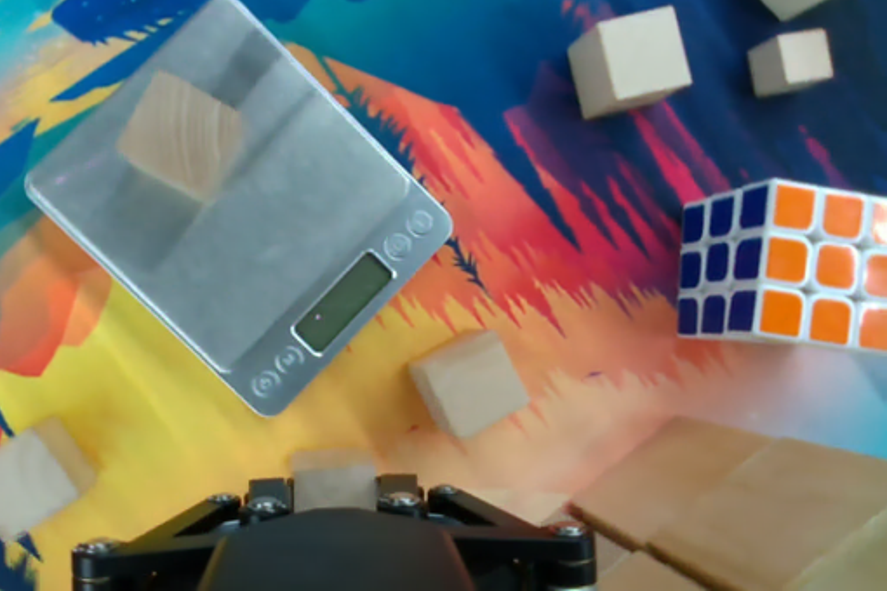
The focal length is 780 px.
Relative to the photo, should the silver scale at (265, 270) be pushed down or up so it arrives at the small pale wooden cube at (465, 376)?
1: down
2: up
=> 1
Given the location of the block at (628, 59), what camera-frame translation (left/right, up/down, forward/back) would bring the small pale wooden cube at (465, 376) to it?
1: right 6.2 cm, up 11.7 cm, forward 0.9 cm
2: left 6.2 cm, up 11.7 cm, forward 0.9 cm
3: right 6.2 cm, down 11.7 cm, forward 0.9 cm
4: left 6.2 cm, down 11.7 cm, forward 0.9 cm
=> 1
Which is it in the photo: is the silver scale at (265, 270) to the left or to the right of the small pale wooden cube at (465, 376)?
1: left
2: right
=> 1
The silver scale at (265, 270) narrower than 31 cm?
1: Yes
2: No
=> 1
